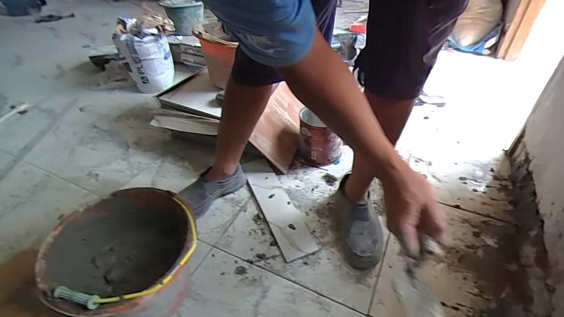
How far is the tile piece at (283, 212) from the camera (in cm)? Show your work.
Opposite edges: (256, 172), (303, 257)
Real size ≈ 28.0 cm
Apparent size = √((303 − 256)² + (257 − 172)²) = 97 px
Focal length ≈ 300 px
Distance = focal length × real size / apparent size = 300 × 28.0 / 97 = 86.6 cm
